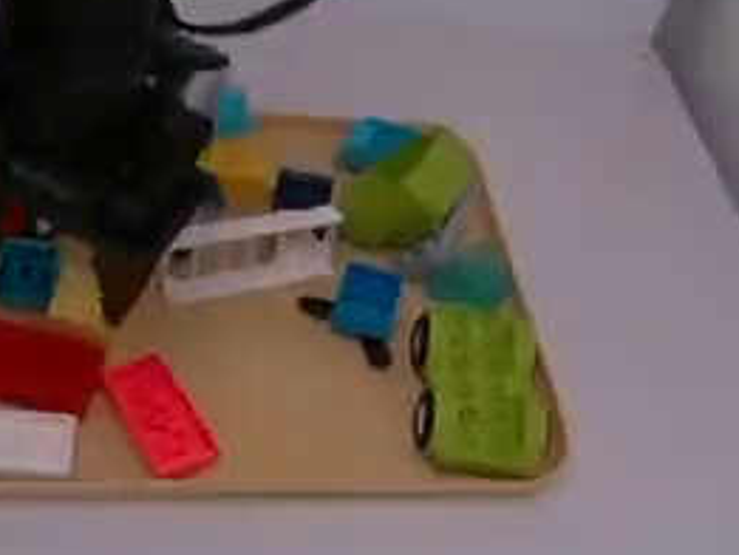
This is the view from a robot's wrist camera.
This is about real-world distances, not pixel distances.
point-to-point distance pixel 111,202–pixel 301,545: 19.1 cm
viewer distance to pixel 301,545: 50.6 cm
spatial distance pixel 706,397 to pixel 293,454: 23.6 cm
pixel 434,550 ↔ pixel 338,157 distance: 26.3 cm
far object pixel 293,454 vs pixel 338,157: pixel 338,157
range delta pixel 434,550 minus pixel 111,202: 11.6 cm
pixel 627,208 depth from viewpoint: 71.9 cm
